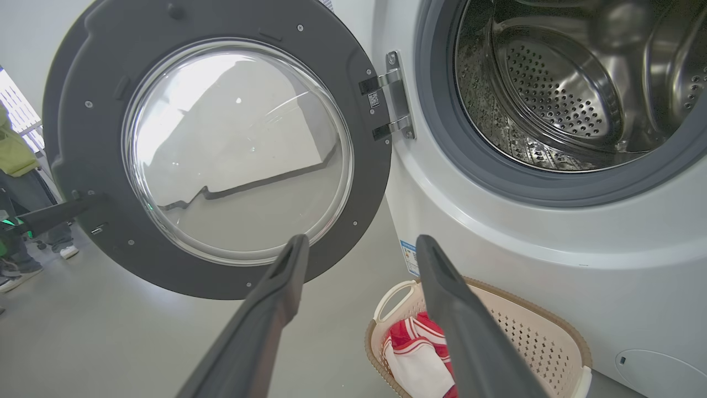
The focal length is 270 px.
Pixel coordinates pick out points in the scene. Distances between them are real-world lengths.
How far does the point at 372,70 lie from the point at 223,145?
0.754ft

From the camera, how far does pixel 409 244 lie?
0.603 meters

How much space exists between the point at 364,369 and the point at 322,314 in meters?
0.183

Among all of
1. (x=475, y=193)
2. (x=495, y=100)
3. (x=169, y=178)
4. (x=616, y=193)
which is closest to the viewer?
(x=616, y=193)

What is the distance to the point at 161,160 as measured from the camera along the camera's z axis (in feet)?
1.052

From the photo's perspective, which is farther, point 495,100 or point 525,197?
point 495,100

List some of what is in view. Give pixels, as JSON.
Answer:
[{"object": "person", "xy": [14, 166]}]

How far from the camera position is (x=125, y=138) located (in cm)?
30.2

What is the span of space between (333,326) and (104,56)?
0.612m

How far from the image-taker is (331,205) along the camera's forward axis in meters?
0.422

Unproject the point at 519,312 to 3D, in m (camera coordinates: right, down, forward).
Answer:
(0.255, 0.173, 0.402)

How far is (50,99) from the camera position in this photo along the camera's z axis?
272 mm

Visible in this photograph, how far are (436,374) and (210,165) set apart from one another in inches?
16.69

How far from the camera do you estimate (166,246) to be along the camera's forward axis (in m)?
0.350

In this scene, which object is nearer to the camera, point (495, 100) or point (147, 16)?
point (147, 16)

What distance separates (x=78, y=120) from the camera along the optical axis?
0.282 metres

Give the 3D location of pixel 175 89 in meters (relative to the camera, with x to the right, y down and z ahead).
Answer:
(-0.201, -0.125, 0.306)

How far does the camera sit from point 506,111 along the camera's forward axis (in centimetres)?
56.4
